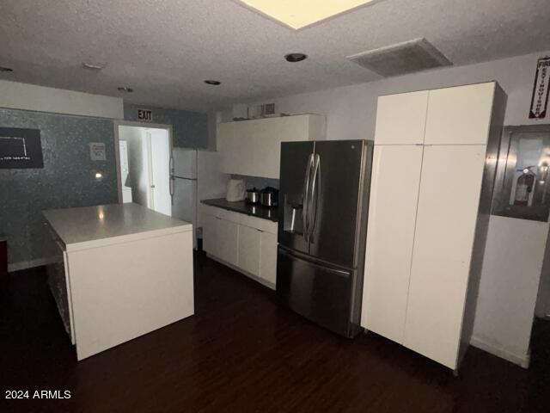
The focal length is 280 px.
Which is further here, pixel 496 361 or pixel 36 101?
pixel 36 101

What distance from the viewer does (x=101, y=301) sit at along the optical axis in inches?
84.9

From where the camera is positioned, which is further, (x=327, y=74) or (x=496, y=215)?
(x=327, y=74)

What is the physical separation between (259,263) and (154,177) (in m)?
3.35

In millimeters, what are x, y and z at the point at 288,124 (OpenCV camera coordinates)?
(153, -945, 3279)

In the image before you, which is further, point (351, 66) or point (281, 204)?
point (281, 204)

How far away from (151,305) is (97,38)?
2.06 m

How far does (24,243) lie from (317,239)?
3.82m

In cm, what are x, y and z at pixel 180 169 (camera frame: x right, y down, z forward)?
(-155, -59, 464)

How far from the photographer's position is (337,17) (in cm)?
154

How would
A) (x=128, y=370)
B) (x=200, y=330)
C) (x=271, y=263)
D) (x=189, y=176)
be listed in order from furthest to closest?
(x=189, y=176) > (x=271, y=263) > (x=200, y=330) > (x=128, y=370)

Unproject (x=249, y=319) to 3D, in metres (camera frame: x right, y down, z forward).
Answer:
(-0.24, 1.09, 2.74)

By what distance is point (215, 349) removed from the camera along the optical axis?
90.2 inches

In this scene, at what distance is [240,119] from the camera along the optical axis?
13.0 feet

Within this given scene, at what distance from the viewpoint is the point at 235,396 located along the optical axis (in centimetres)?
185

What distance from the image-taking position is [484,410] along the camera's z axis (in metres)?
1.80

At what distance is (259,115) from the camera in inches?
152

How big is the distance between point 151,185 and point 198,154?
183 centimetres

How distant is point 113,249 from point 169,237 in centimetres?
45

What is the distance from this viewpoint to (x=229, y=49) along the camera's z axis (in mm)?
2047

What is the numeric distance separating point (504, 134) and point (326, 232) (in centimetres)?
152

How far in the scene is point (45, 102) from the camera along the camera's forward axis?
3.57 meters

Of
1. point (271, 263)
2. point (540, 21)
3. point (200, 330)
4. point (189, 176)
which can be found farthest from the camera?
point (189, 176)
